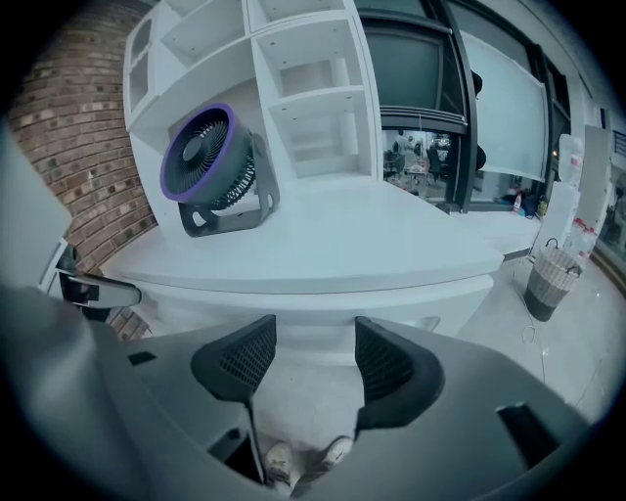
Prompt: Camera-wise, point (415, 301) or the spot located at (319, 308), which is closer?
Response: point (415, 301)

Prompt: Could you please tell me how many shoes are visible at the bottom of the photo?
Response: There are two shoes visible at the bottom of the photo.

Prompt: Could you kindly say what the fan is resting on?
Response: The fan is resting on the white desk.

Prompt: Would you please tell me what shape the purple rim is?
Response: The purple rim is round, like a ring.

